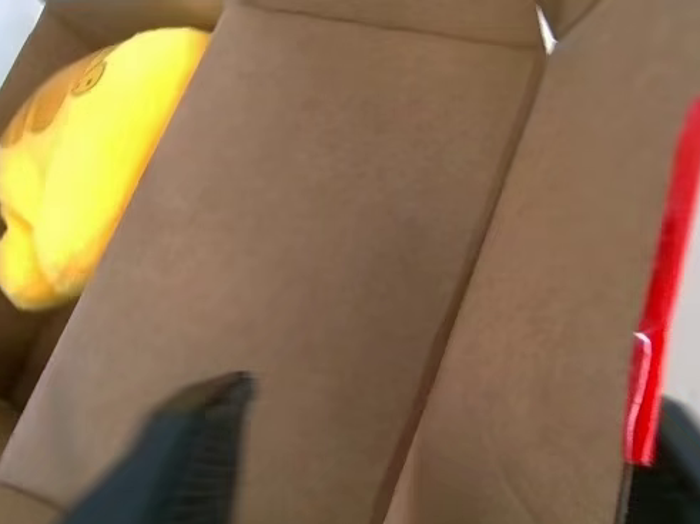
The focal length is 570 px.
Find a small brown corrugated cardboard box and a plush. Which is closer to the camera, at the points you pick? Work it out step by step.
Small brown corrugated cardboard box: pixel (395, 210), depth ≈ 14.3 cm
Plush: pixel (76, 148), depth ≈ 16.7 cm
Depths: 14.3 < 16.7
Answer: small brown corrugated cardboard box
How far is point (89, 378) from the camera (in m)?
0.151
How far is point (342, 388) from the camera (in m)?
0.132
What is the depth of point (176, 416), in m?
0.077
